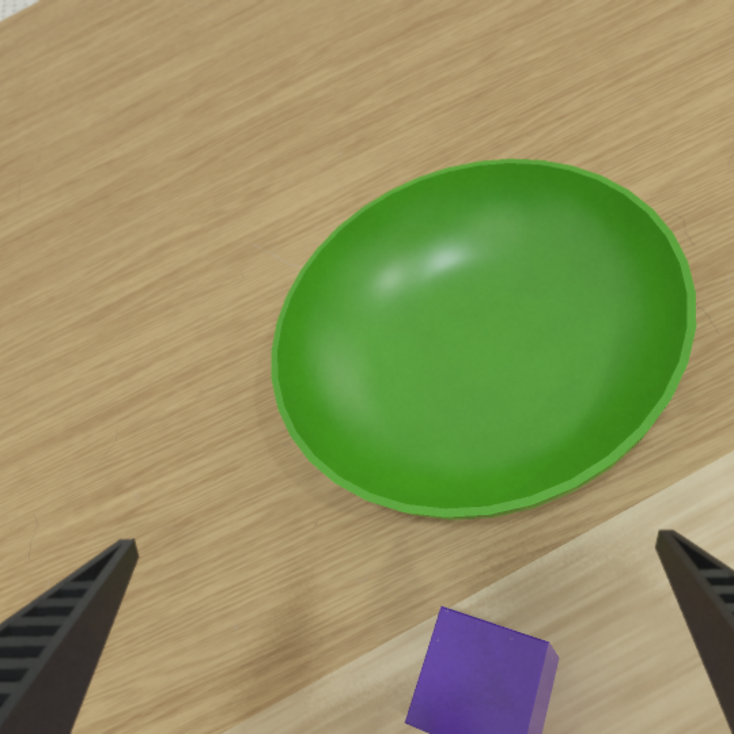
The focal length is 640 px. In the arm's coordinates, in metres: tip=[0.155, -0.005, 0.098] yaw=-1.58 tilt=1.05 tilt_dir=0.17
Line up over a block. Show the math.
Block: pixel (481, 678)
Where the gripper would land, going straight down: (494, 635)
Offset right in the image: about -0.005 m
Offset up in the image: about -0.012 m
Image right, in the arm's axes = (cos(yaw), sin(yaw)) = (cos(-1.58), sin(-1.58)) = (-0.009, -1.000)
Image up, in the arm's axes = (-sin(yaw), cos(yaw)) = (1.000, -0.009)
Move = offset right * image right + offset up * image up = -0.005 * (-0.009, -1.000) + (-0.012) * (1.000, -0.009) = (-0.012, 0.005) m
Target = tip + move = (0.155, -0.005) + (-0.012, 0.005) = (0.143, 0.000) m
Distance to move = sqrt((-0.012)^2 + 0.005^2) = 0.013 m
Lined up before moving (within 0.02 m)? 0.013 < 0.02, so yes
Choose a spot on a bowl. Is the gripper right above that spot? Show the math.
Bowl: pixel (484, 339)
Where the gripper would land, going straight down: (494, 635)
Offset right in the image: about 0.002 m
Offset up in the image: about 0.137 m
Image right, in the arm's axes = (cos(yaw), sin(yaw)) = (cos(-1.58), sin(-1.58)) = (-0.009, -1.000)
Image up, in the arm's axes = (-sin(yaw), cos(yaw)) = (1.000, -0.009)
Move = offset right * image right + offset up * image up = 0.002 * (-0.009, -1.000) + 0.137 * (1.000, -0.009) = (0.137, -0.003) m
Target = tip + move = (0.155, -0.005) + (0.137, -0.003) = (0.292, -0.008) m
Distance to move = sqrt(0.137^2 + (-0.003)^2) = 0.137 m
Lined up (within 0.02 m)? 0.137 >= 0.02, so no
